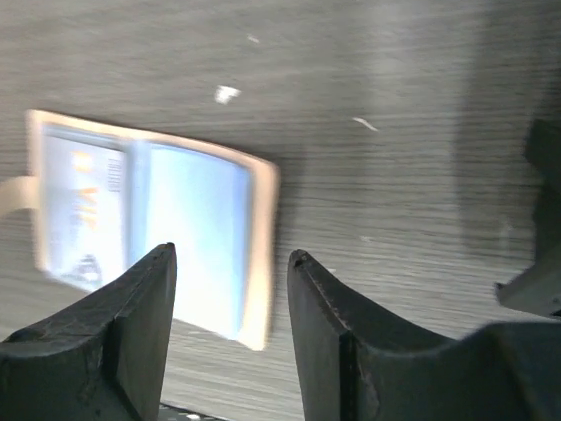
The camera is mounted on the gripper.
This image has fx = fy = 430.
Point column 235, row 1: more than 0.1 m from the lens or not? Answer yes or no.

yes

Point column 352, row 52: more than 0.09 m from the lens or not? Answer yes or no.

yes

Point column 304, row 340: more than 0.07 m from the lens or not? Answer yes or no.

yes

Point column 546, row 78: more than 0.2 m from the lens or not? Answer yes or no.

no

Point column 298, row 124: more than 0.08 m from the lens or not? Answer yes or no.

yes

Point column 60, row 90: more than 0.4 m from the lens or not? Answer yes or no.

no

